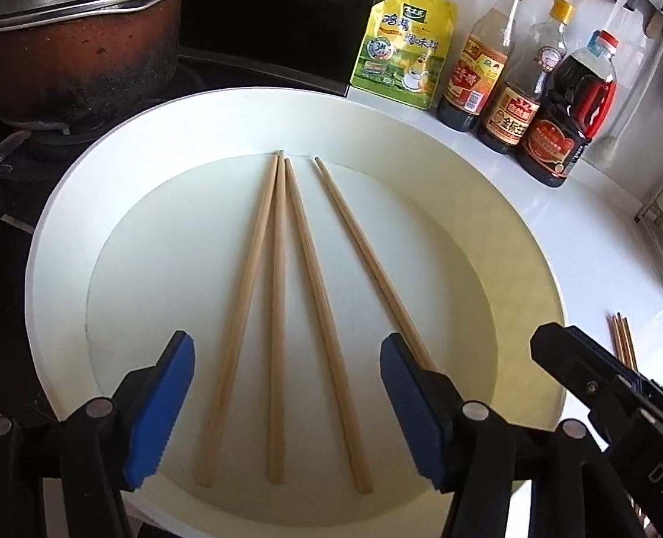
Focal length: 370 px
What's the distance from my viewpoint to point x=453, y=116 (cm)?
47.3 centimetres
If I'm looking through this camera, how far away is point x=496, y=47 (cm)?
38.3 centimetres
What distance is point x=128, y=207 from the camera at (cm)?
20.9 centimetres
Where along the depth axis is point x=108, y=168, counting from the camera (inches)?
6.9 inches
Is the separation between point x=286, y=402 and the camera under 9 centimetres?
No
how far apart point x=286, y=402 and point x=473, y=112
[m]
0.468 metres
